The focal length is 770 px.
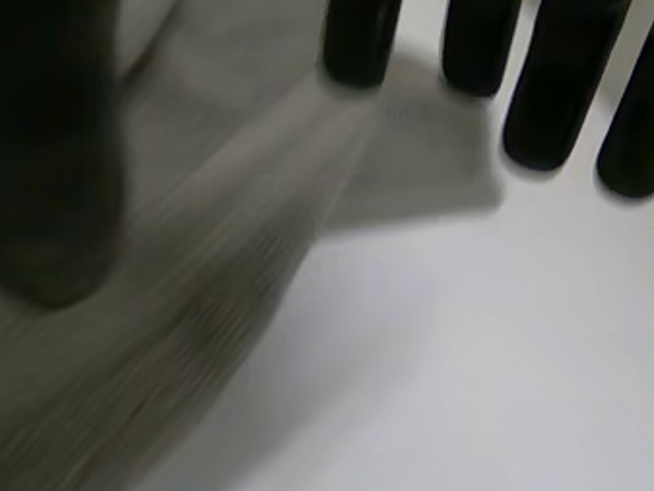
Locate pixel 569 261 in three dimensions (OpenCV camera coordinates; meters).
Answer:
(0.150, 0.010, 0.466)

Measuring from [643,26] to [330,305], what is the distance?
0.490m

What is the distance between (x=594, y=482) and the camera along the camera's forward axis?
1.148 ft

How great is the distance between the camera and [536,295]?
0.411 m

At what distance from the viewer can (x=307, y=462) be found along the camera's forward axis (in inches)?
10.02

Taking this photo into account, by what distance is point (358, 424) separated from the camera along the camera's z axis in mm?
278

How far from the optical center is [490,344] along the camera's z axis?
358 mm

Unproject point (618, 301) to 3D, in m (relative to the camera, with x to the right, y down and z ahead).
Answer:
(0.185, 0.036, 0.475)

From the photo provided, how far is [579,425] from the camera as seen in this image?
36.7 centimetres

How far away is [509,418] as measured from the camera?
33.5 centimetres

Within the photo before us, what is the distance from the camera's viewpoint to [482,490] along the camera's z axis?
29.9cm

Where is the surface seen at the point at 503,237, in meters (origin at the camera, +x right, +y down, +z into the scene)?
(0.100, -0.004, 0.429)

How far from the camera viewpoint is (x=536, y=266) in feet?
1.417
